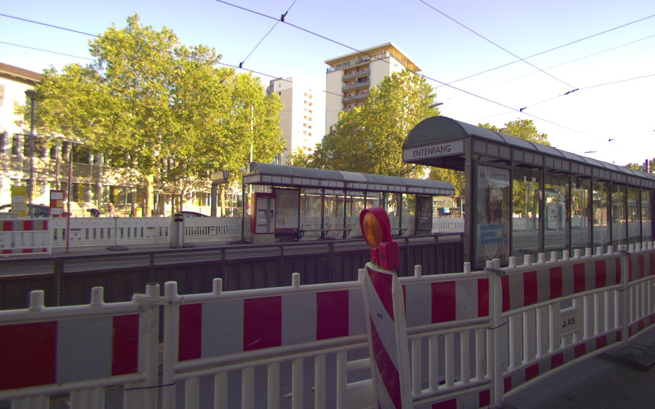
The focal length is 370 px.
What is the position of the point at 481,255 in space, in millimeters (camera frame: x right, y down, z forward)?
(2828, 891, 6673)

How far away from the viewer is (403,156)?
7.67 metres

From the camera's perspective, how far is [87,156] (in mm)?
36489

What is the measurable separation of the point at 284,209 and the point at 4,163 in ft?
97.0

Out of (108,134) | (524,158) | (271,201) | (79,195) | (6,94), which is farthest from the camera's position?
(79,195)

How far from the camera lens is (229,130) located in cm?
3403

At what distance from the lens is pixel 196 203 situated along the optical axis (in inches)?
1912

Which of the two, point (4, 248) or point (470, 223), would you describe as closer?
point (470, 223)

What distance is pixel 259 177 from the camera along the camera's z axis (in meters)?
13.4

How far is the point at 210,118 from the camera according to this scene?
31.1 metres

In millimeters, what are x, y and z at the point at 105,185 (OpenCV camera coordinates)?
(-23038, -1879, 38124)

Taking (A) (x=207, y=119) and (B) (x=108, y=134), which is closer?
(B) (x=108, y=134)

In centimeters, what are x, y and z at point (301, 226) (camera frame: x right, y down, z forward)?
(-118, 95, 1661)

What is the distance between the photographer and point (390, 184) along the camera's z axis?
57.0ft

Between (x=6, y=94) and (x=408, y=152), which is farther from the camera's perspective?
(x=6, y=94)

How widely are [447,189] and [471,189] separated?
14.2 meters

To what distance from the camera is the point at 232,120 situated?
32.6 meters

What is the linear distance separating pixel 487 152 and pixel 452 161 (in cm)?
198

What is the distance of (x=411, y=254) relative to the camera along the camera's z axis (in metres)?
5.62

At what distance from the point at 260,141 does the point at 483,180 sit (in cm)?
3520

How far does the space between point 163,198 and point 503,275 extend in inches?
1709

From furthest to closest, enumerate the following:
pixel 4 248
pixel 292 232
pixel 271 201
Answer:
pixel 292 232 → pixel 271 201 → pixel 4 248

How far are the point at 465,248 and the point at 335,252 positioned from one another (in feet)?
20.9
